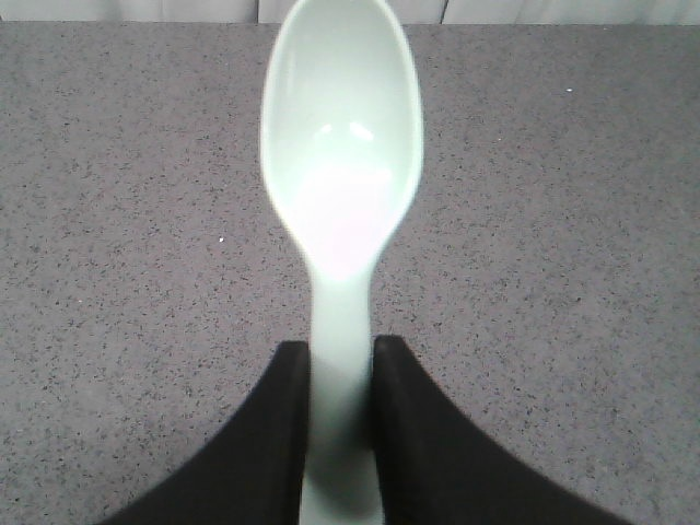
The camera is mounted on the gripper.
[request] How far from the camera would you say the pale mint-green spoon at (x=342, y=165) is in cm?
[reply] roughly 14.1 centimetres
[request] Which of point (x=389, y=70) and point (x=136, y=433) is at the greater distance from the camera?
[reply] point (x=136, y=433)
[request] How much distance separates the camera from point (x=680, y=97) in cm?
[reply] roughly 64.8 centimetres
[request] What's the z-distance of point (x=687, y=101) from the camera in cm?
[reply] roughly 64.7 centimetres
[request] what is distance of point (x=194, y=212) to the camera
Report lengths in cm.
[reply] roughly 46.8 centimetres
